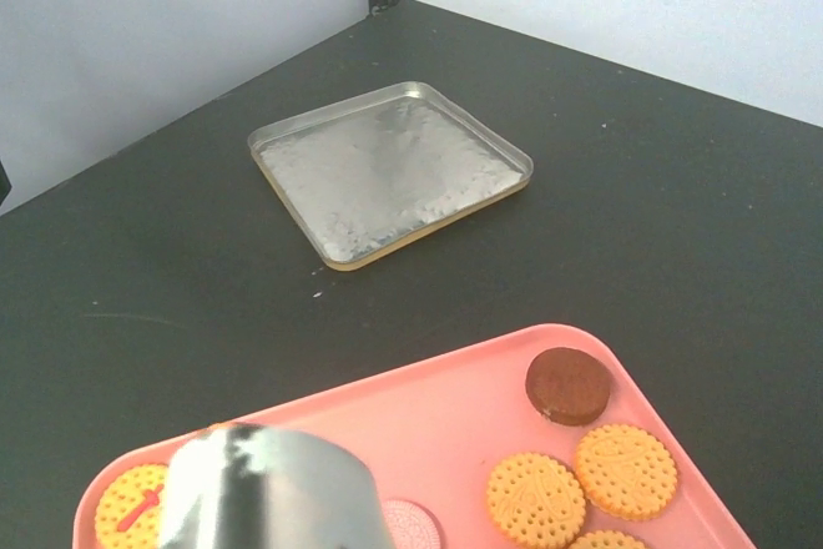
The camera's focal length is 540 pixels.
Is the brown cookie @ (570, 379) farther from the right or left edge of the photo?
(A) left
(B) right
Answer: A
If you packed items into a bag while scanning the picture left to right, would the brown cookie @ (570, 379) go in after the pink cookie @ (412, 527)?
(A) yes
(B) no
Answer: A
